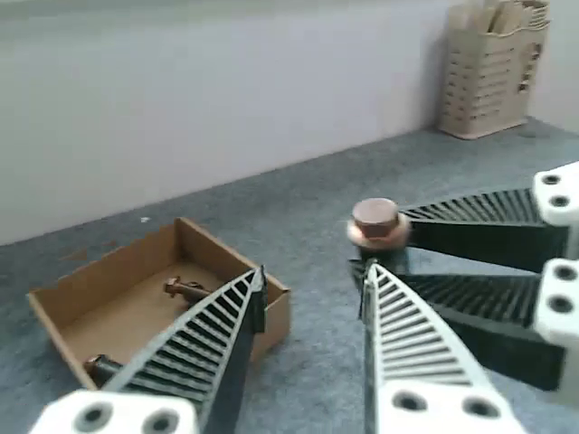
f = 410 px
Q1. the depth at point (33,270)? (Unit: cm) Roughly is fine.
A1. 43 cm

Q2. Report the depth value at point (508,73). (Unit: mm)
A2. 627 mm

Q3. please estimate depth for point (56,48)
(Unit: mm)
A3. 401 mm

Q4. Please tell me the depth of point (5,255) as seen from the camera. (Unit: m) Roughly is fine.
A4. 0.45 m

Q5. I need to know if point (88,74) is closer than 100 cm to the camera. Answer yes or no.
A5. Yes

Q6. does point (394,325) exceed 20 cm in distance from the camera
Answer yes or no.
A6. No

